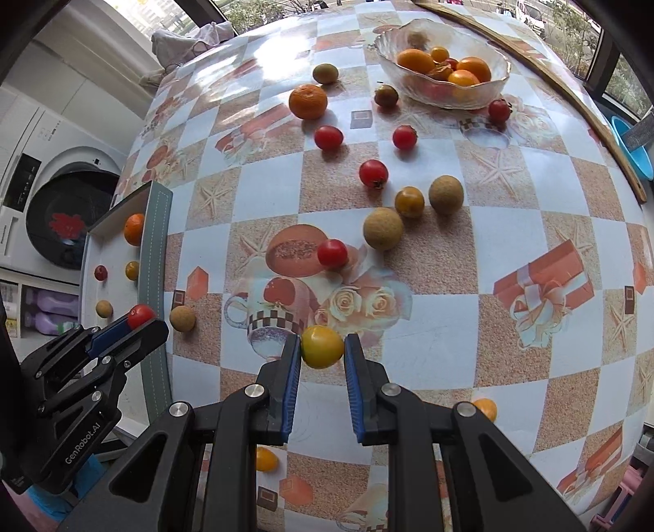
Q: What's the depth of the red tomato near (373, 172) in this frame, in m? A rough figure will do.
A: 0.16 meters.
Q: Does the tan round fruit near (382, 226) surpass 0.01 meters in width? Yes or no?
A: Yes.
